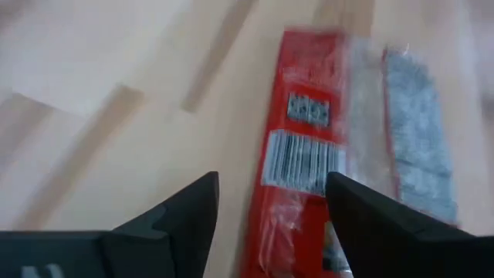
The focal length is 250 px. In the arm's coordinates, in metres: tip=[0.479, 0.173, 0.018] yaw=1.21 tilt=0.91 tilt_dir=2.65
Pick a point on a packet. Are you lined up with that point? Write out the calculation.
Packet: pixel (309, 163)
Where the gripper would land, going straight down: (273, 185)
Gap right in the image ~ 0.017 m
Gap up in the image ~ 0.012 m
Image right, in the arm's axes = (cos(yaw), sin(yaw)) = (cos(1.21), sin(1.21)) = (0.353, 0.936)
Image up, in the arm's axes = (-sin(yaw), cos(yaw)) = (-0.936, 0.353)
Move = gap right * image right + gap up * image up = 0.017 * (0.353, 0.936) + 0.012 * (-0.936, 0.353) = (-0.005, 0.020) m
New position = tip + move = (0.479, 0.173) + (-0.005, 0.020) = (0.474, 0.193) m
Length of the move = sqrt((-0.005)**2 + 0.020**2) = 0.021 m
Lined up (within 0.02 m)? 0.021 >= 0.02, so no
